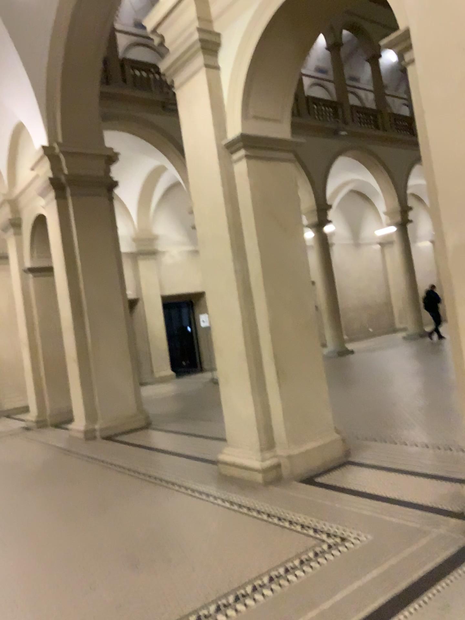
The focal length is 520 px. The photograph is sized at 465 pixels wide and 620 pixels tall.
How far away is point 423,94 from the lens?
310cm

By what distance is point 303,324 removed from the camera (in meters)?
4.87

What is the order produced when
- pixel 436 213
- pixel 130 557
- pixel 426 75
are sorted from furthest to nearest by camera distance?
1. pixel 130 557
2. pixel 436 213
3. pixel 426 75

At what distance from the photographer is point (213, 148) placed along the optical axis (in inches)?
194

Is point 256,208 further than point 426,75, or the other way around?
point 256,208

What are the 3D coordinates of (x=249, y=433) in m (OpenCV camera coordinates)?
(0.17, 1.22, 4.87)

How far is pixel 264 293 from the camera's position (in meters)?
4.82

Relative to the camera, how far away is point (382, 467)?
15.5 feet

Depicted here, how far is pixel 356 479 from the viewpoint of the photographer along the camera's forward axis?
4.56 metres

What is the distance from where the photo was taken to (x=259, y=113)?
4.86m

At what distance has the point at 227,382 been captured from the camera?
4.98m

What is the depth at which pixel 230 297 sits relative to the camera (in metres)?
4.84

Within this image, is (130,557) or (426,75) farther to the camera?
(130,557)

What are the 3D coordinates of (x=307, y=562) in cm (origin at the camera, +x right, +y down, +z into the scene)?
(47, 159, 318)

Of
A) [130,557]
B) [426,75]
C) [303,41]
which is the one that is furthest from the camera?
[303,41]

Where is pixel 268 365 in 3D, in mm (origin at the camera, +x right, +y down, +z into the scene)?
(345, 575, 4773)

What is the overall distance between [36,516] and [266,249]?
325 cm

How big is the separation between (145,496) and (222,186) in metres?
3.00

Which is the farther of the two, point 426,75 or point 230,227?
point 230,227

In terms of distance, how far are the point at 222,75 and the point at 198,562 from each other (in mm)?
4088

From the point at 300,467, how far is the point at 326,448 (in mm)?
339

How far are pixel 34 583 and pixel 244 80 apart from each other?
4328 mm

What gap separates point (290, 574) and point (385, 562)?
21.9 inches
